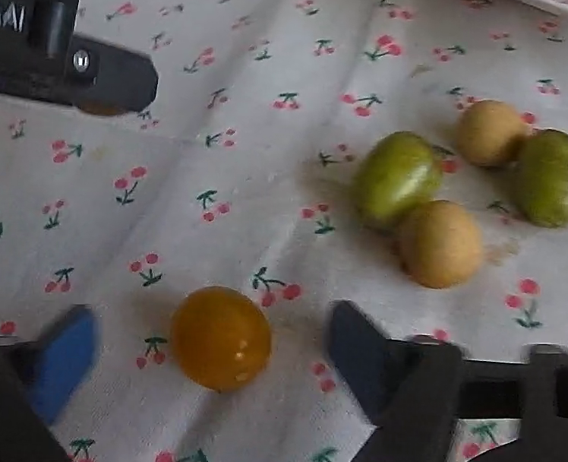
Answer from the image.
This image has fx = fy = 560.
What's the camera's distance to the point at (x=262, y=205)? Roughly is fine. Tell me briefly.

The camera sees the point at (x=262, y=205) at a depth of 0.21 meters.

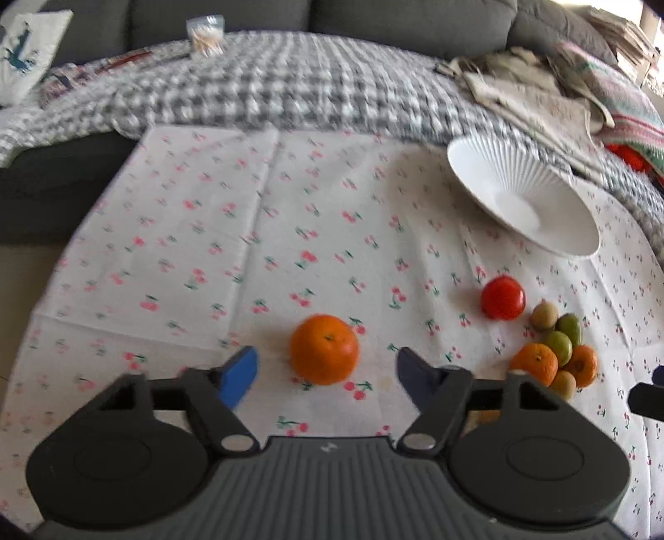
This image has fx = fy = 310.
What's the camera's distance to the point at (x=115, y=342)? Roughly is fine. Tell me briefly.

The camera sees the point at (x=115, y=342) at a depth of 0.19 meters.

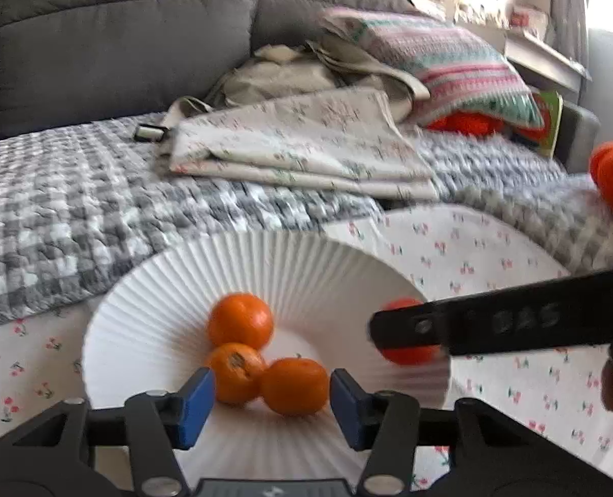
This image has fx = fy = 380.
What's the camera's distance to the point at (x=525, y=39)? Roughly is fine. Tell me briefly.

The camera sees the point at (x=525, y=39) at a depth of 1.11 meters.

